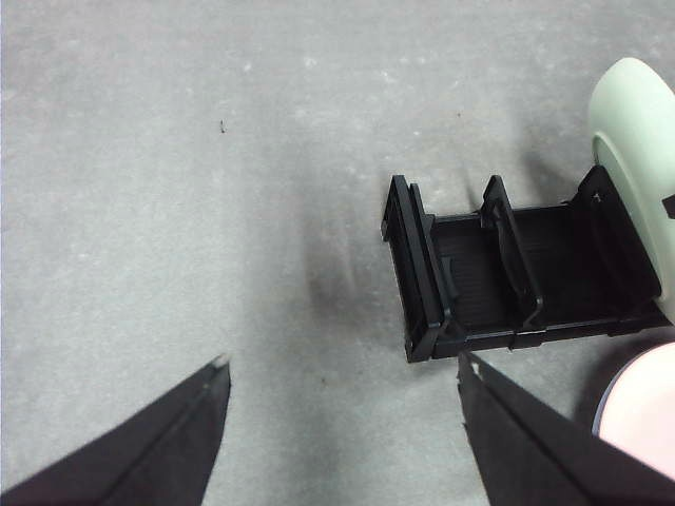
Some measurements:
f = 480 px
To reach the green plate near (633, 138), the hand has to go right.
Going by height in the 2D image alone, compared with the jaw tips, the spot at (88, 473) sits lower.
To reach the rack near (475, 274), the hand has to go right.
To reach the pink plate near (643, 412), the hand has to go right.
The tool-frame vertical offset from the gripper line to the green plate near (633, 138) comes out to 3.7 cm up.
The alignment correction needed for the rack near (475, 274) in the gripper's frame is 10.7 cm right and 8.5 cm down.
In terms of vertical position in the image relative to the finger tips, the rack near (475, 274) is further up.
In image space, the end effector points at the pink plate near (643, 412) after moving down.
